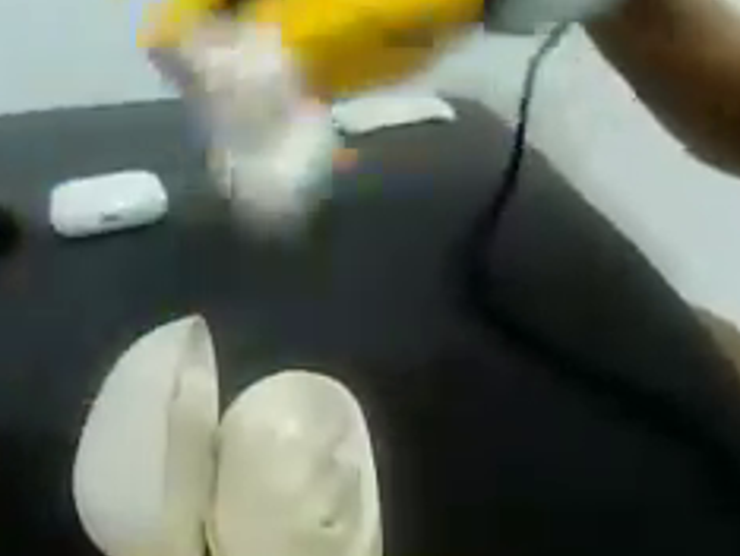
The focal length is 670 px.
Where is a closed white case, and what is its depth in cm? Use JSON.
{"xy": [109, 203], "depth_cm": 31.6}
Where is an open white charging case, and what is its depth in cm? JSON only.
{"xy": [226, 484], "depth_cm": 10.7}
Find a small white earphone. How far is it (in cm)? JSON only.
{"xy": [276, 150], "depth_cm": 9.2}
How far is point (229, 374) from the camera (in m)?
0.200
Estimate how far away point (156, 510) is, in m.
0.093
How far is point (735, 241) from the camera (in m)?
0.746
